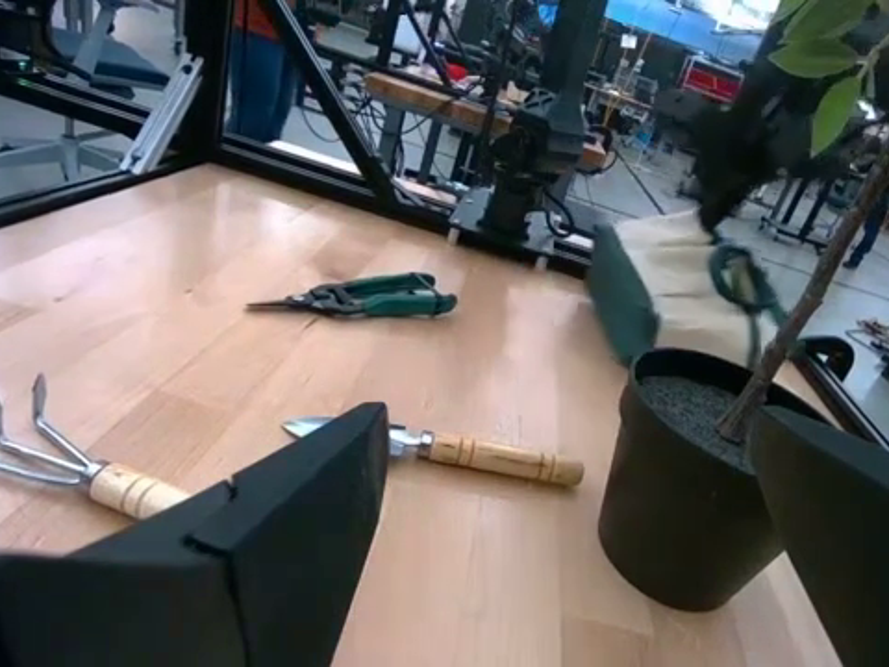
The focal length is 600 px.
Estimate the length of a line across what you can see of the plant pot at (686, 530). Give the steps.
Real span: about 13.4 cm
Edges: (655, 351), (702, 610)
Span in pixels = sqrt((702 - 655)^2 + (610 - 351)^2) = 263 px
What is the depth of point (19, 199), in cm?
45.3
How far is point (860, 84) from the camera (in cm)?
24.8
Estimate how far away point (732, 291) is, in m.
0.519
